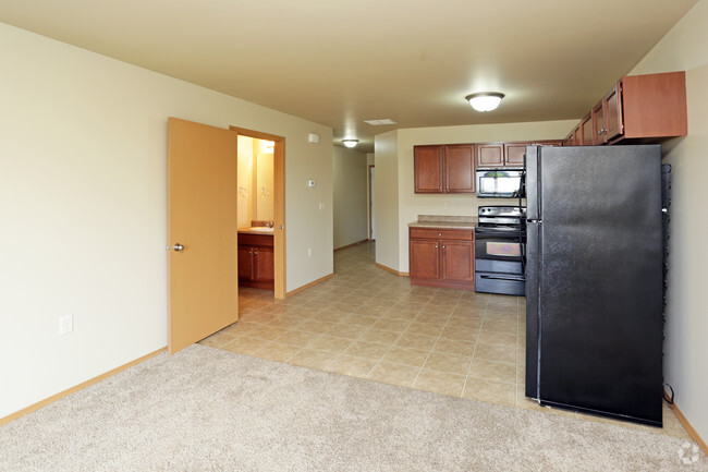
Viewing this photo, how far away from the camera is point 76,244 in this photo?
2.79m

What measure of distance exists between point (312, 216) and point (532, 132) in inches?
134

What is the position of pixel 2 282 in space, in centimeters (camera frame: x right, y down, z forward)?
(-209, 28, 240)

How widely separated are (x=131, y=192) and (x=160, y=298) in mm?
932

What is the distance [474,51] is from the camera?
2949mm

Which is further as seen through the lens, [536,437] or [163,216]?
[163,216]

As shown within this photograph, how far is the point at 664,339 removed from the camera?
2.61 meters

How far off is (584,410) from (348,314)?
255 cm

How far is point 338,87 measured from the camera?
3.86m

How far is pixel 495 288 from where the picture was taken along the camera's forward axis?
17.5ft

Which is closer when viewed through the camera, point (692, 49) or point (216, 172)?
point (692, 49)

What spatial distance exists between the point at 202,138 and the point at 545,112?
13.7 ft

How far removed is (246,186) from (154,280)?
296 cm

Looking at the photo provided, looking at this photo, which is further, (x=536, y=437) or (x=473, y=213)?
(x=473, y=213)

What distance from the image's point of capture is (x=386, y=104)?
4.57m

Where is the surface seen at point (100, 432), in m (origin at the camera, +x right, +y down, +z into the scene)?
(-1.44, 1.12, 2.30)

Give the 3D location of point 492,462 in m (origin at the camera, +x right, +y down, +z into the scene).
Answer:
(0.69, 1.13, 2.01)

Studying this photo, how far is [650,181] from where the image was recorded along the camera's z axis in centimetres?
229

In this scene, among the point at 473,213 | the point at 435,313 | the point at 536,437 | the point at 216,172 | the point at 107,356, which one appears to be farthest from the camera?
the point at 473,213

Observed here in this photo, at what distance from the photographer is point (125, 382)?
2.93 meters

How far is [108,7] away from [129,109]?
1.04m

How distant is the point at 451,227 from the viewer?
5.63 meters

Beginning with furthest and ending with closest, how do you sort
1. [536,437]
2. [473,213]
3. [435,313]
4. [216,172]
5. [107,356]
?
[473,213]
[435,313]
[216,172]
[107,356]
[536,437]
